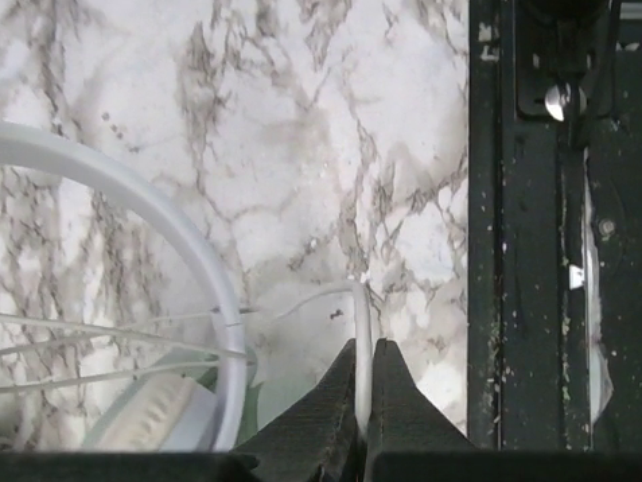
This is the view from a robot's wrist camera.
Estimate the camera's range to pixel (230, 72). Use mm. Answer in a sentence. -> Measured from the camera, pixel (230, 72) is 464 millimeters away.
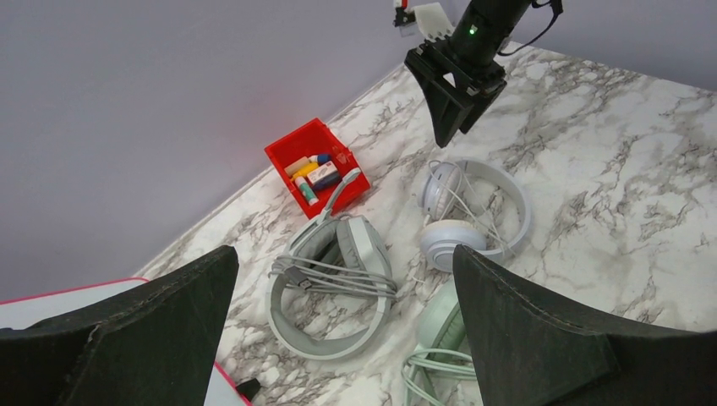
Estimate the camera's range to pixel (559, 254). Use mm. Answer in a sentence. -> Measured from the camera, pixel (559, 254) is 507 millimeters away.
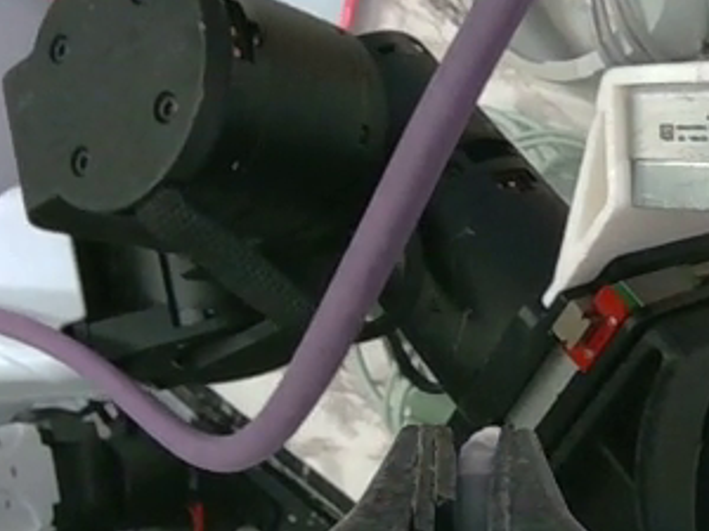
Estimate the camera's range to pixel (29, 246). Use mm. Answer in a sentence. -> Measured from the camera, pixel (29, 246) is 316 millimeters away.
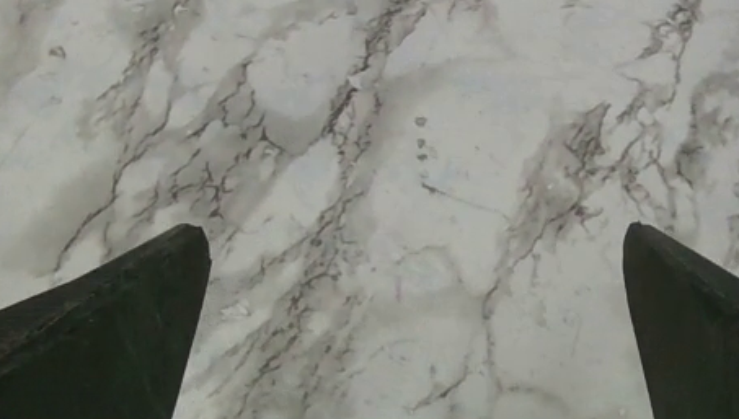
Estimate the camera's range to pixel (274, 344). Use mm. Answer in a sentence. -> Measured from the camera, pixel (274, 344) is 288 millimeters away.
